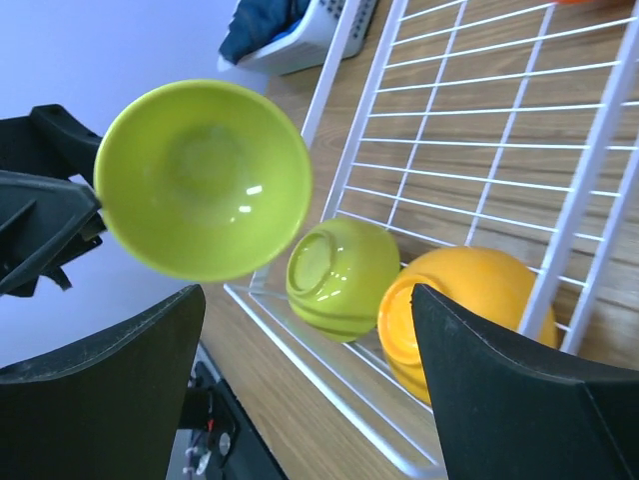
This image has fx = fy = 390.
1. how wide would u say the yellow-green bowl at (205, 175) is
Just about 10.5 cm.
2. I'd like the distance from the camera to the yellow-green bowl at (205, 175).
Roughly 22.7 cm.
